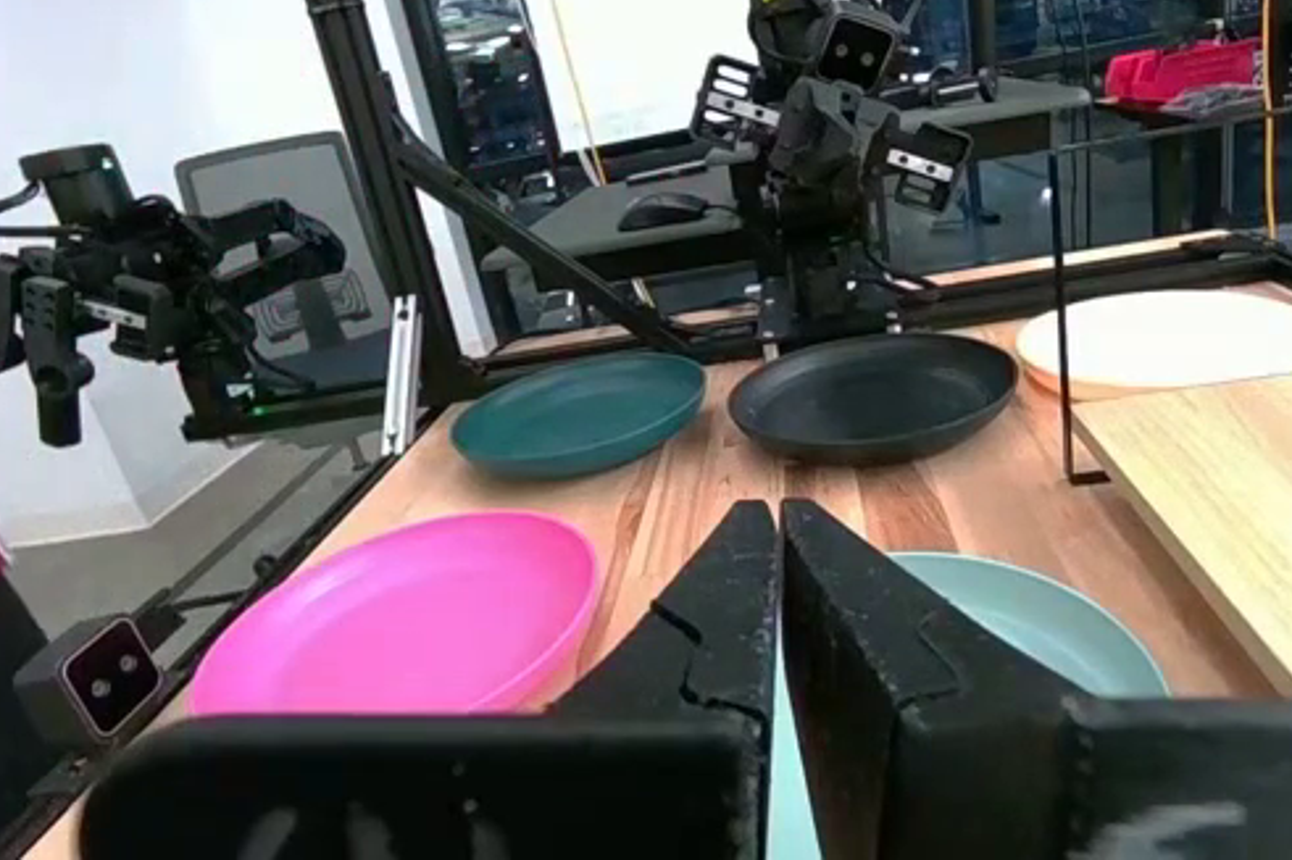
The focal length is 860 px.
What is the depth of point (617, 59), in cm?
330.5
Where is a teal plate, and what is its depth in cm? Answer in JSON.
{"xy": [593, 411], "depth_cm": 70.6}
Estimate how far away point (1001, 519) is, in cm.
45.7
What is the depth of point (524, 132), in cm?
359.1
